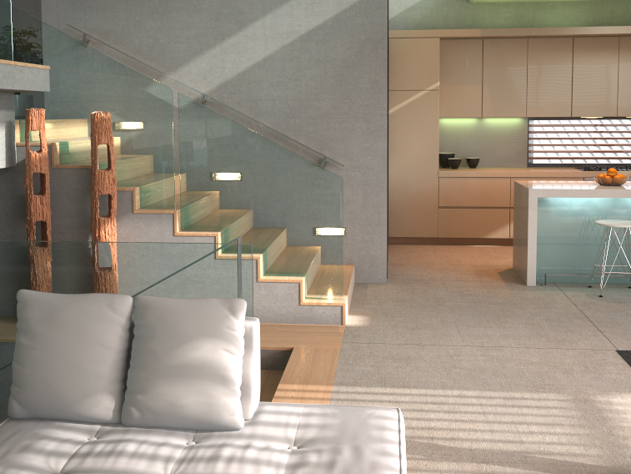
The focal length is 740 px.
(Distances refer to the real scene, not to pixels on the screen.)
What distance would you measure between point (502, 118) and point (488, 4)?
1422mm

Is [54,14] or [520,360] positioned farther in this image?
[54,14]

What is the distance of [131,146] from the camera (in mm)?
5671

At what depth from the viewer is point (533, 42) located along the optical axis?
8644 mm

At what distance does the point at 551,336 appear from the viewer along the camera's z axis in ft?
17.5

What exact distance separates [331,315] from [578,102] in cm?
483

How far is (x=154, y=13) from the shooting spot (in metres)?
6.79

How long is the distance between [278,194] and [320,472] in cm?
329

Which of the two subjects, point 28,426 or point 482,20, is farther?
point 482,20

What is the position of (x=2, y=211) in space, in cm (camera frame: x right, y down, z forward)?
(-247, -20, 577)

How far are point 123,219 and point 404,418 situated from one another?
282 centimetres

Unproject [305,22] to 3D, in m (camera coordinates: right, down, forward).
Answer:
(-0.09, -1.97, 6.67)

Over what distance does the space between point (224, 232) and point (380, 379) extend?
1838mm

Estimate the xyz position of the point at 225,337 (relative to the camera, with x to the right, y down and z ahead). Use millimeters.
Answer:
(-348, 385, 2884)

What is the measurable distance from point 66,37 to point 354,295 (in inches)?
126

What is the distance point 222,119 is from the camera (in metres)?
5.56

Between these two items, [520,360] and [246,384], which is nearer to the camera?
[246,384]

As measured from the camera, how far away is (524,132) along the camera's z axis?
9214 millimetres

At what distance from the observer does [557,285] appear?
687 centimetres

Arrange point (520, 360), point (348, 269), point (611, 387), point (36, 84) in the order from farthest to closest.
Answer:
point (348, 269), point (36, 84), point (520, 360), point (611, 387)

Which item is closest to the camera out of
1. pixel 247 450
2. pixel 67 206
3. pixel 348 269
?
pixel 247 450

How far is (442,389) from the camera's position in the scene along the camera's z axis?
4.36 meters

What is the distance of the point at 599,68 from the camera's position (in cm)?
862
